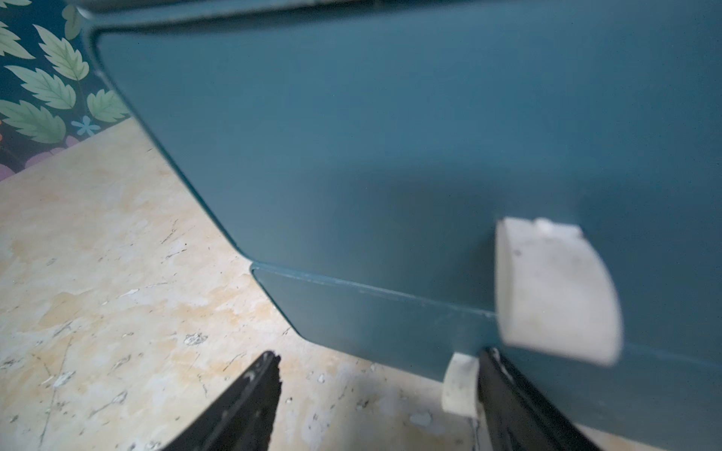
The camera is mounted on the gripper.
As the crow flies, the point at column 214, row 426 to the bottom drawer at column 391, row 320 is 6.2 centimeters.
The distance between the lens and the point at column 106, row 307 is 19.1 centimeters.
The distance from the point at column 423, row 293 to the point at column 189, row 429 is 7.4 centimeters.
